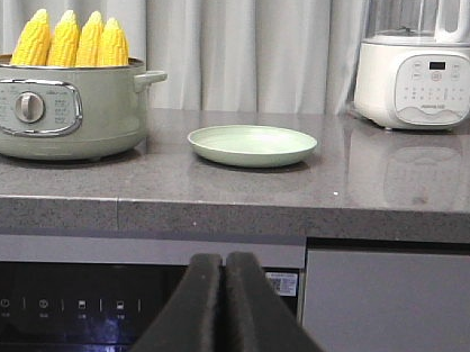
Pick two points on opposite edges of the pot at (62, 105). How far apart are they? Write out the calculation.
Physical size ≈ 12.2 cm
Endpoints: (61, 158), (64, 67)
Size in pixels = √((64 - 61)² + (158 - 67)²) = 91 px
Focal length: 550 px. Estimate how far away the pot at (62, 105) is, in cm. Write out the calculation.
Distance from the camera = focal length · physical size / size in pixels = 550 · 12.2 / 91 = 73.7 cm
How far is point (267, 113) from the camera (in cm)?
126.1
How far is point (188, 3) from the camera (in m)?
1.194
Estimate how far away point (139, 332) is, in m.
0.702
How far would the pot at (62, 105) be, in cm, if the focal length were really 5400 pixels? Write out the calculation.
Distance from the camera = focal length · physical size / size in pixels = 5400 · 12.2 / 91 = 724.0 cm
